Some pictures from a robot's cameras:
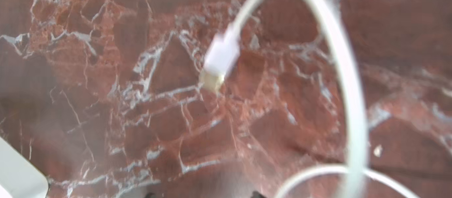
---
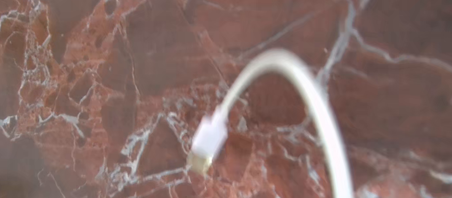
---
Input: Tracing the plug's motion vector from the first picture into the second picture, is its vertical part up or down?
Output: down
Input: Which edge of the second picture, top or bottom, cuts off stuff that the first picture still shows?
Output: bottom
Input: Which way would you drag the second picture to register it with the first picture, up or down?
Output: up
